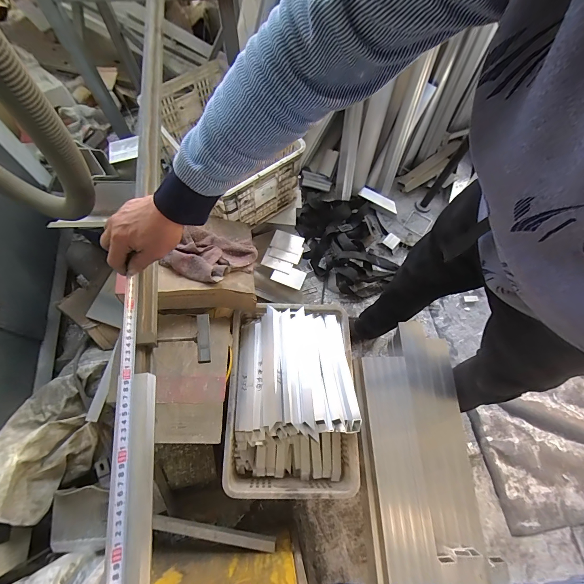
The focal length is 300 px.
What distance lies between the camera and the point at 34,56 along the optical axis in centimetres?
150.6

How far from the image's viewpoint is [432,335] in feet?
4.079

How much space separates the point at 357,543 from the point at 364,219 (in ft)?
4.064

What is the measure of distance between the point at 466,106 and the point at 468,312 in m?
0.949

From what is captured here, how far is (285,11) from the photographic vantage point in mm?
289

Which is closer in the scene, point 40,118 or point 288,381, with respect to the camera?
point 40,118

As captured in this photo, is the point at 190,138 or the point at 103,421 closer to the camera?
the point at 190,138

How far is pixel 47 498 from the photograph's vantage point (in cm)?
78.7

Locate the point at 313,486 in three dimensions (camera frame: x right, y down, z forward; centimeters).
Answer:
(5.5, 52.1, 77.4)

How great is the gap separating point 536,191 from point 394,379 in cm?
74.0

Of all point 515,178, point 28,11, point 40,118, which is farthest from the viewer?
point 28,11

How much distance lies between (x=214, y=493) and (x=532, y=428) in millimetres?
1152

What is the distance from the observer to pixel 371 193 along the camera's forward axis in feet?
4.693

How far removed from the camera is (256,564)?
69.7 centimetres

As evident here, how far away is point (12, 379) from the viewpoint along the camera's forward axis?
845 mm

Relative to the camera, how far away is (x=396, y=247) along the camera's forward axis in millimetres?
1374

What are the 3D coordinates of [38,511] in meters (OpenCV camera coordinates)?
(-0.689, 0.595, 0.754)

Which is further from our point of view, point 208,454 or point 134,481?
point 208,454

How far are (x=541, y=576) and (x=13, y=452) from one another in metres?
1.576

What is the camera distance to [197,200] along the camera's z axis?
0.379 meters

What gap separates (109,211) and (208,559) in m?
1.098

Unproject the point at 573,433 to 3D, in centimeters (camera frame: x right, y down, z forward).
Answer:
(102.6, 52.1, 110.2)

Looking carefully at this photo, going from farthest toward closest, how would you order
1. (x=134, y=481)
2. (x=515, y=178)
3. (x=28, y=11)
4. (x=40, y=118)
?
1. (x=28, y=11)
2. (x=40, y=118)
3. (x=134, y=481)
4. (x=515, y=178)
